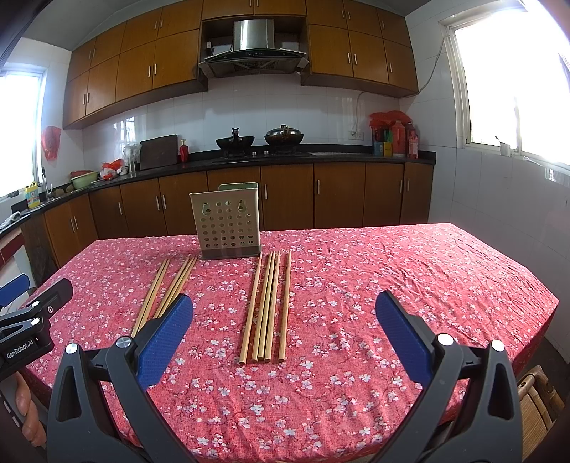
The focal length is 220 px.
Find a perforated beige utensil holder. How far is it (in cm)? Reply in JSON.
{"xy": [226, 216], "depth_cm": 41.1}
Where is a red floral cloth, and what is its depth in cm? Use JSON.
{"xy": [341, 393], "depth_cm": 17.2}
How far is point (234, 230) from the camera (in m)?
0.426
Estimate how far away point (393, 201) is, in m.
1.683
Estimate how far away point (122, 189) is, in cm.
135.4
